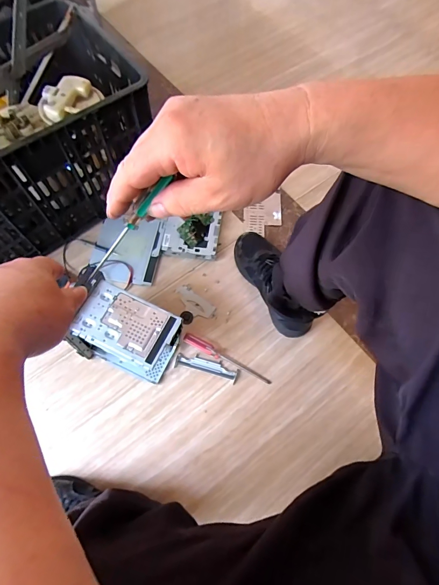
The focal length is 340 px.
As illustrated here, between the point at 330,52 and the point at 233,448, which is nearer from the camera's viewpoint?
the point at 233,448

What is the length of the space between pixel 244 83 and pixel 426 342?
3.560ft

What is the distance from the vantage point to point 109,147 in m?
0.706

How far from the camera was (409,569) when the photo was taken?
0.279 m

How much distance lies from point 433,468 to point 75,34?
100.3 centimetres

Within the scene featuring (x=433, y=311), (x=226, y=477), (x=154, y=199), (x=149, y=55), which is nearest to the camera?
(x=154, y=199)

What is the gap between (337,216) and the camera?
38.2 cm

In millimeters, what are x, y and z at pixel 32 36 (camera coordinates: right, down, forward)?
(-417, -570, 753)

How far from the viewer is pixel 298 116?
0.200 meters

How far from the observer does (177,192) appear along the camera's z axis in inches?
8.96

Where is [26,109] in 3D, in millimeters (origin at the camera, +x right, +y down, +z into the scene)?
(-377, -356, 660)

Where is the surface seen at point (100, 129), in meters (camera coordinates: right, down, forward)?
(-0.232, -0.317, 0.659)

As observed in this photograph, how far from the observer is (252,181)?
210mm

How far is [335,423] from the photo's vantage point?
675 millimetres

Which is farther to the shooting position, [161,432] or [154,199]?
[161,432]

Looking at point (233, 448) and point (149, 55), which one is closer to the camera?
point (233, 448)

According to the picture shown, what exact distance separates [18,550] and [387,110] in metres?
0.286

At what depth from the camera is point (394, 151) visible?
0.695 feet

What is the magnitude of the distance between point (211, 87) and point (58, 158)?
2.161 ft

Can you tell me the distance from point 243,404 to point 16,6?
0.806 meters

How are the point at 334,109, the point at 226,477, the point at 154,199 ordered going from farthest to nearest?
the point at 226,477 > the point at 154,199 > the point at 334,109

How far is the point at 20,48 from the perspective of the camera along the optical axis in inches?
24.51

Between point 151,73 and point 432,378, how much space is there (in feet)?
3.810
